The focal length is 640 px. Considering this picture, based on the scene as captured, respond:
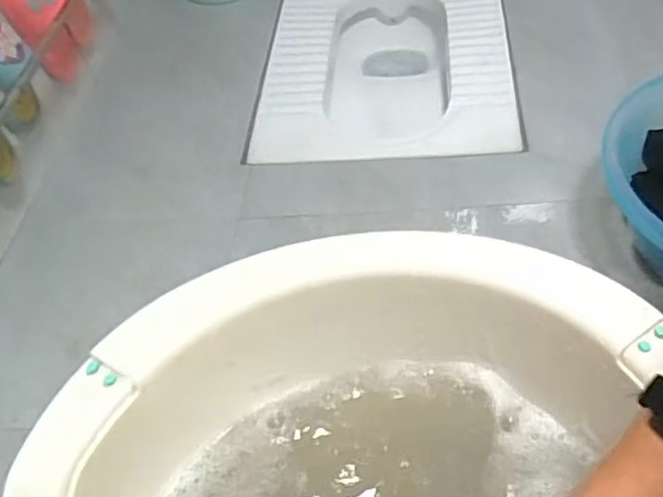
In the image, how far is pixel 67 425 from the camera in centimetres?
52.0

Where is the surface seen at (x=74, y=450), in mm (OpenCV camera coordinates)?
(-184, 146, 511)

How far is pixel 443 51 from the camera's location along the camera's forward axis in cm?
138.9

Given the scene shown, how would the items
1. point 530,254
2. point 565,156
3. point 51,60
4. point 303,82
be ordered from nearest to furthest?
point 530,254, point 565,156, point 51,60, point 303,82

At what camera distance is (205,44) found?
4.019 ft

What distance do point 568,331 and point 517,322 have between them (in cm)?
4.9

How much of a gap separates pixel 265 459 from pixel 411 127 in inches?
24.35

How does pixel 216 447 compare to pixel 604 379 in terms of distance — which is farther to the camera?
pixel 216 447

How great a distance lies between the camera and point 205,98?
1.12m

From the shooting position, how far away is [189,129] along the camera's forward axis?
1.08 m

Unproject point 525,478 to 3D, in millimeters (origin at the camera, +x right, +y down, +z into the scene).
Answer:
(164, 194, 531)

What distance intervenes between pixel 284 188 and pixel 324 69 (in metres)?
0.35

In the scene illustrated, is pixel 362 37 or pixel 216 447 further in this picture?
pixel 362 37

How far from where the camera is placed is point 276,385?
0.61 m

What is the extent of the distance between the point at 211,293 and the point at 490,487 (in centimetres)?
28.8

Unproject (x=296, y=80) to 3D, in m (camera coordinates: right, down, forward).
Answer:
(-0.059, -0.298, 1.144)

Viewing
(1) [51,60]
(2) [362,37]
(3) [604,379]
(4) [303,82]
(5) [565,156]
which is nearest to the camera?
(3) [604,379]

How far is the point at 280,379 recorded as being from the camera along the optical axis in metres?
0.61

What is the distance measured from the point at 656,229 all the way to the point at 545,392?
238 millimetres

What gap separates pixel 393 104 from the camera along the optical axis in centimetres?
112.1

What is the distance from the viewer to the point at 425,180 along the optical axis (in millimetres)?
926

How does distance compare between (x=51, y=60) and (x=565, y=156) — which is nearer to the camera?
(x=565, y=156)

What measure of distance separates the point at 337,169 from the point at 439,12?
593 mm
